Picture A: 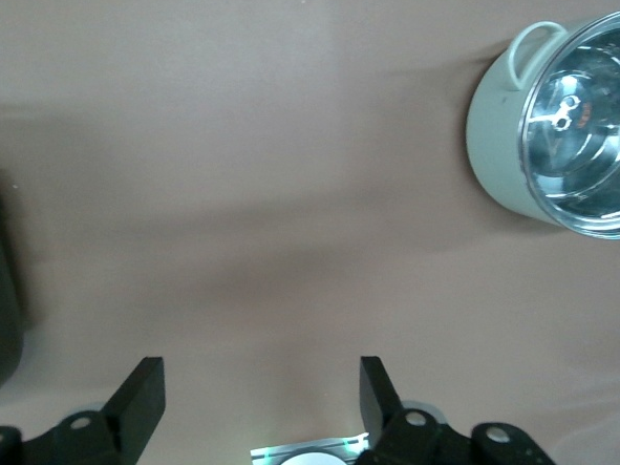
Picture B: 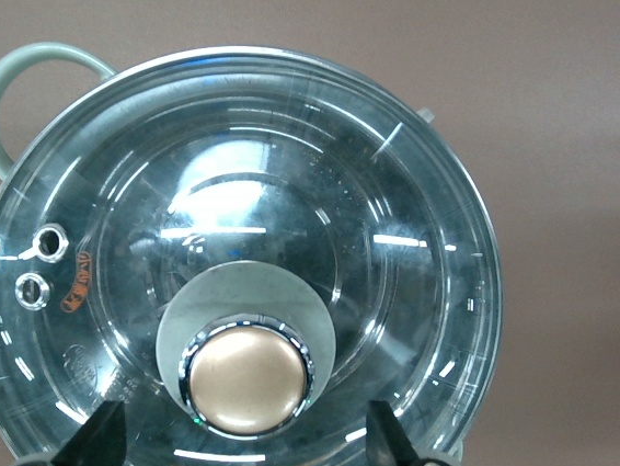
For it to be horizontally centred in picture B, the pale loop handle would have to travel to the right.
